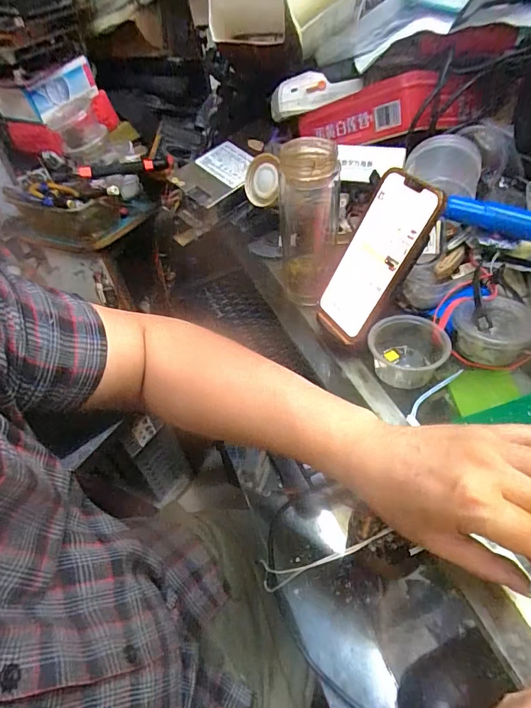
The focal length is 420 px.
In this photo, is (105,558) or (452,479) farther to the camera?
(105,558)

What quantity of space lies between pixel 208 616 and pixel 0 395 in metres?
0.340

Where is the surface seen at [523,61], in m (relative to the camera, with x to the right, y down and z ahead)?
(0.298, -0.335, 0.509)

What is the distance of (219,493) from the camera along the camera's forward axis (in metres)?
1.257

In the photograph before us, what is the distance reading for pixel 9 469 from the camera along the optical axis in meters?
0.234

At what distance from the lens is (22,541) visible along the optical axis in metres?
0.261

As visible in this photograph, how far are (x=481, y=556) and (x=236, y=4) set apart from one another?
2.834ft

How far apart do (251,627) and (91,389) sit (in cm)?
35.9

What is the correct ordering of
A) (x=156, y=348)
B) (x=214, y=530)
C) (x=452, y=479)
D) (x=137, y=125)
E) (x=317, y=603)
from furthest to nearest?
(x=137, y=125)
(x=214, y=530)
(x=317, y=603)
(x=156, y=348)
(x=452, y=479)

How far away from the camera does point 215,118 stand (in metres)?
0.837

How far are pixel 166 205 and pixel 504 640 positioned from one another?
26.50 inches

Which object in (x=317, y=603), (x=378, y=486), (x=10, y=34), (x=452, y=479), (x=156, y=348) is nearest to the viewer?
(x=452, y=479)

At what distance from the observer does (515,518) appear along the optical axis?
23.5cm

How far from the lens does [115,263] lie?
84.9 centimetres

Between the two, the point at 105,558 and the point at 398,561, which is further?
the point at 398,561

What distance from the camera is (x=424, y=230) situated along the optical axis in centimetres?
39.0

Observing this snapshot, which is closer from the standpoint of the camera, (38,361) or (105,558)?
(38,361)

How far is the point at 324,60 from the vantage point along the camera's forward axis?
64.4 centimetres

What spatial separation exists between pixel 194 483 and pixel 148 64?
1036mm

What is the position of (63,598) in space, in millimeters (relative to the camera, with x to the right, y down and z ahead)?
(-151, 184, 301)

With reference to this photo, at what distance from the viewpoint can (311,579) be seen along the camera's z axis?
1.380 feet

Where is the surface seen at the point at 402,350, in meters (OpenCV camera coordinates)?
(0.152, -0.002, 0.466)

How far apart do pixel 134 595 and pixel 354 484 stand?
21.2 centimetres
